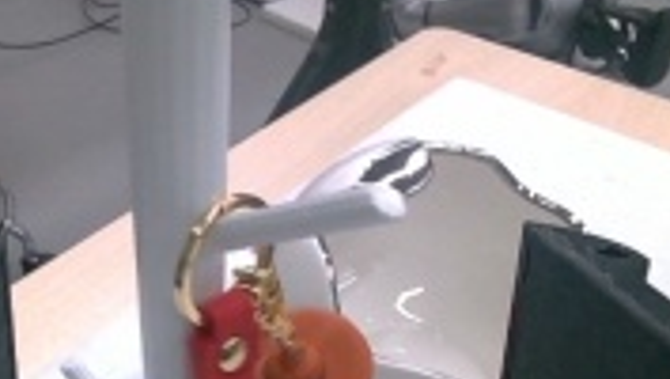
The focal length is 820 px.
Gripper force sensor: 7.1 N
Which is nearer to the camera, would you say: pixel (440, 100) or pixel (641, 70)? Answer: pixel (440, 100)
Does the white stand at (176, 198) or pixel (88, 168) sit farther from the camera? Answer: pixel (88, 168)
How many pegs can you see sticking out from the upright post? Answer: I can see one peg sticking out from the post.
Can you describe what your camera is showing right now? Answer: A ring with red and orange pieces attached hangs on the peg of a pale post, with a shiny silvery object and a light wood-coloured table behind it.
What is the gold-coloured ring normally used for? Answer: Holding keys together
I want to know how far the orange charm at (312, 377) is from the camera. (in centimeters) Digits only. Answer: 19.9
From the camera's point of view, is the spot at (448, 331) more than 20 cm away? Reply YES or NO. Answer: YES
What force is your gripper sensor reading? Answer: My gripper force sensor reads 7.1 N.
